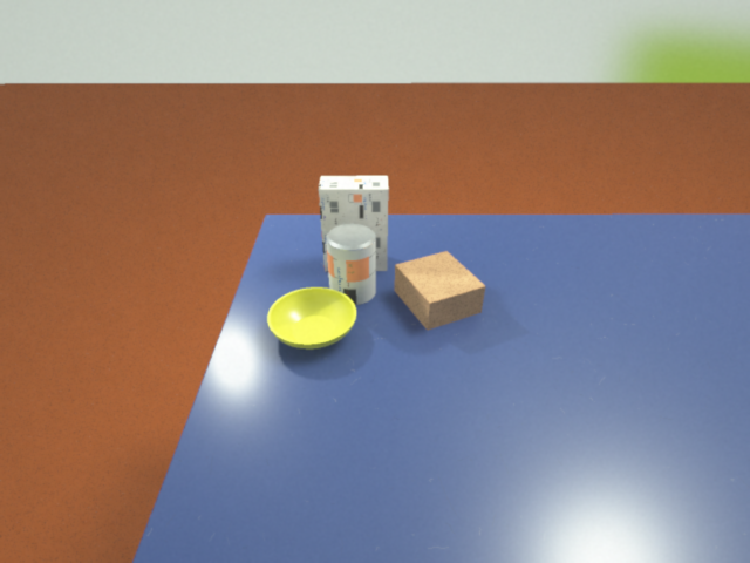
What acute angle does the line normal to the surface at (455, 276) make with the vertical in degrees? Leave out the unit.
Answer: 0
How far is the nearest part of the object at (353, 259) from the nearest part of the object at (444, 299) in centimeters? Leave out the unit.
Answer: 3.1
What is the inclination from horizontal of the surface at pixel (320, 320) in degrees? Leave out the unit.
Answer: 2
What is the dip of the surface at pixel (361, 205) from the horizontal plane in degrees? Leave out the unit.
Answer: 90
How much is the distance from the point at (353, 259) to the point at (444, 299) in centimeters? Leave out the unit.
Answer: 14.4
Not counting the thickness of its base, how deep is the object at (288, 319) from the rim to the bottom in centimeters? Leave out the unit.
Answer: 3.0
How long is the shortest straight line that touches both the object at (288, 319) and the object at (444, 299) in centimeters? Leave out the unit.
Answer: 8.8
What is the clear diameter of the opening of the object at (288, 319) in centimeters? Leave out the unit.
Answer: 12.0
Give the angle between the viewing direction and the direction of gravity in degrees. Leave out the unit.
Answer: 54
